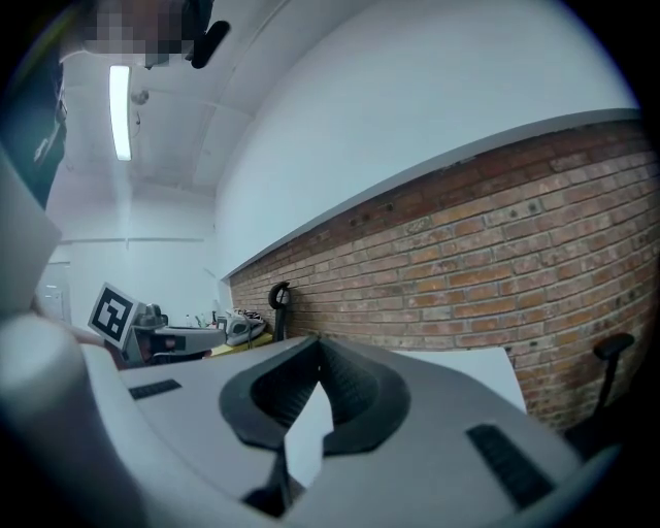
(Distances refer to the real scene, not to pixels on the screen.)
need distance the point at (257, 160) to the point at (446, 234) 1.488 m
need distance the point at (433, 356) to the point at (411, 298) 0.245 m
need distance the point at (365, 381) to the point at (418, 298) 0.608 m
How far from the camera would you say the point at (411, 298) is? 0.577 m
Which of the two, the point at (418, 298) or the point at (365, 381), is further from the camera? the point at (418, 298)
